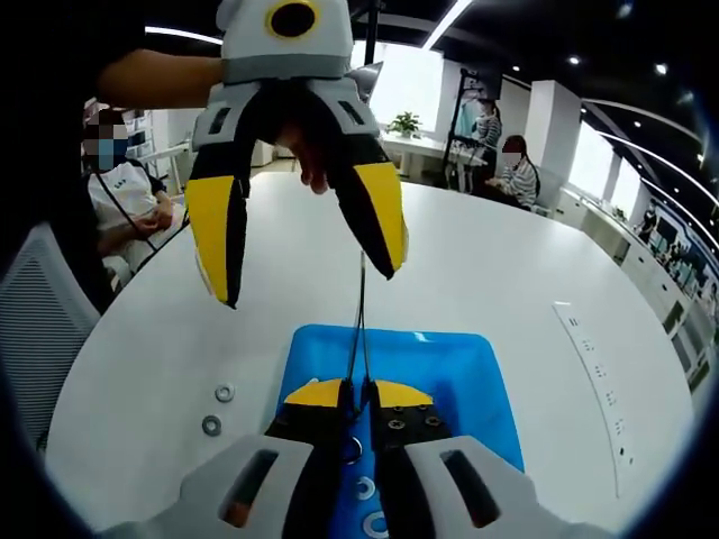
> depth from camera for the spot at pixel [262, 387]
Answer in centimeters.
14.6 centimeters
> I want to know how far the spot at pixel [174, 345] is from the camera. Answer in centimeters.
15.5 centimeters
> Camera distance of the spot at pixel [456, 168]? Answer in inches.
73.6 inches
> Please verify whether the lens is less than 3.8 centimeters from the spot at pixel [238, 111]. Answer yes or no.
no
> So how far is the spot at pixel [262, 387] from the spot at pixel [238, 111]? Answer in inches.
6.8 inches
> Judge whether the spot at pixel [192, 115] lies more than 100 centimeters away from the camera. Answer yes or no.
yes
